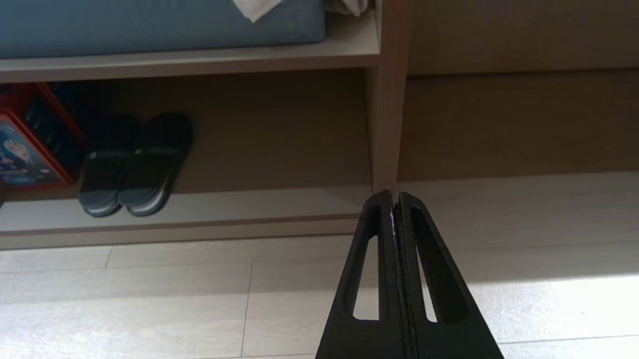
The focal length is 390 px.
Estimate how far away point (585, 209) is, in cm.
87.0
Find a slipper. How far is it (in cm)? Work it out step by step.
Pixel: (158, 156)
Endpoints: (133, 154), (177, 173)
Size in the image = √((177 - 133)² + (173 - 154)²) = 48 px
Physical size ≈ 10.3 cm
Distance from the camera = focal length · physical size / size in the image = 390 · 10.3 / 48 = 83.7 cm
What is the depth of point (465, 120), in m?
1.024
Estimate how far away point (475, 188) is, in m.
0.906
